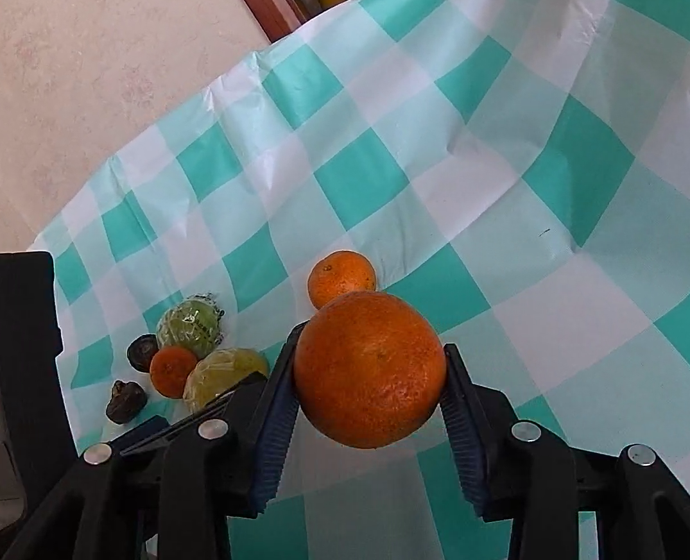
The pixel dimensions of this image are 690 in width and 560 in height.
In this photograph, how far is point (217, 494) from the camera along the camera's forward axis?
68 mm

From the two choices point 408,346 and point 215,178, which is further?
point 215,178

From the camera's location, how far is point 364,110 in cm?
28.4

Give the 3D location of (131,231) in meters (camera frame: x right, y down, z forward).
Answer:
(-0.218, -0.047, 0.359)

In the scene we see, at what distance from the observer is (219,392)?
0.22 metres

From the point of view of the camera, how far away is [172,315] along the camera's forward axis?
0.967 feet

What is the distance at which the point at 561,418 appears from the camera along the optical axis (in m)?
0.13

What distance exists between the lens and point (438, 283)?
0.728 feet

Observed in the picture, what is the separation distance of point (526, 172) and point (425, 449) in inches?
6.07

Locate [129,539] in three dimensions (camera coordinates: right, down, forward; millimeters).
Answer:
(-45, 53, 59)

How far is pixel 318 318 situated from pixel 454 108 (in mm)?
209

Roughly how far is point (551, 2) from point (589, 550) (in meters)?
0.25

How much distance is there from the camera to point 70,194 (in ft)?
2.48

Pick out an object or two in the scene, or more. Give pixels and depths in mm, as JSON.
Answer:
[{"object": "large orange", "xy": [370, 369], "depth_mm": 98}]

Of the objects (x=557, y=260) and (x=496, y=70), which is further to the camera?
(x=496, y=70)

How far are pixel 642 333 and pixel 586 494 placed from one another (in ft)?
0.34

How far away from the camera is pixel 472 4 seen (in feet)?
0.80

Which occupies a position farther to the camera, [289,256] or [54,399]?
[289,256]
